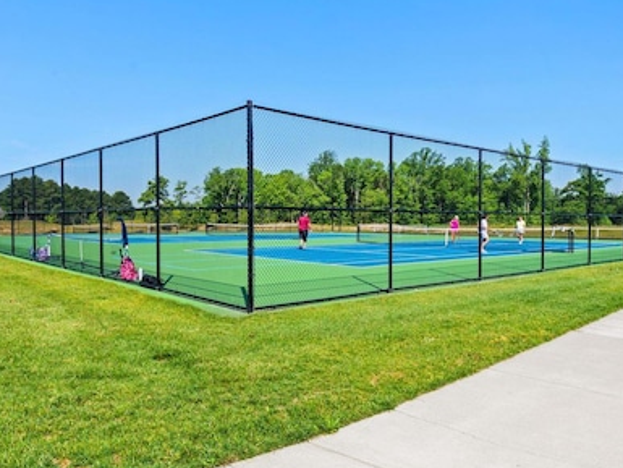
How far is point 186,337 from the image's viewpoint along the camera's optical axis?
19.4 ft

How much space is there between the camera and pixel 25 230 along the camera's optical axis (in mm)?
21611

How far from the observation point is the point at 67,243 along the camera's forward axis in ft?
73.0

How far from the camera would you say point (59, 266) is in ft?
48.4

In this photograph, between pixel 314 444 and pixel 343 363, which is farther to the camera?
pixel 343 363

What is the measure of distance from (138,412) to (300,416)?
111 centimetres

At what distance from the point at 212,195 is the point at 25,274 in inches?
196

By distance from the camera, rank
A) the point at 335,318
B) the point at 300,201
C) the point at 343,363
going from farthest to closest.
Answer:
the point at 300,201 → the point at 335,318 → the point at 343,363

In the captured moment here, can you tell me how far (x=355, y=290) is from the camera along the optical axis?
9684mm

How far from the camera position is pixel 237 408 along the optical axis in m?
3.71

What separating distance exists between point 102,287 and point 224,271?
3620mm

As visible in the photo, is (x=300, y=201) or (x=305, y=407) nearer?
(x=305, y=407)

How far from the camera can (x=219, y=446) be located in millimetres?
3107

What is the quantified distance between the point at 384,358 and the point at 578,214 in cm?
1221

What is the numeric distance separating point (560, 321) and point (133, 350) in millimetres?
5108

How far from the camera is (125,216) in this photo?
13.0 metres

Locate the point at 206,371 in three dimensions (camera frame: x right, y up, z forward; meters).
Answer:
(-0.91, -1.20, 4.62)

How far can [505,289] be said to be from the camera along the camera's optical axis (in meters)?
9.64

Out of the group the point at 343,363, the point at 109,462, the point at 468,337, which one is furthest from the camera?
the point at 468,337

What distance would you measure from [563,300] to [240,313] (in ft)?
16.3

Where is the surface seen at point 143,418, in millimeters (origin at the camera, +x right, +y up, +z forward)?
(-1111, -1221, 3528)

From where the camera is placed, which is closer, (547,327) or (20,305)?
(547,327)

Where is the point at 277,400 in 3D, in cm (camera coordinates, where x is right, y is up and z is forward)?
(-25, -122, 388)
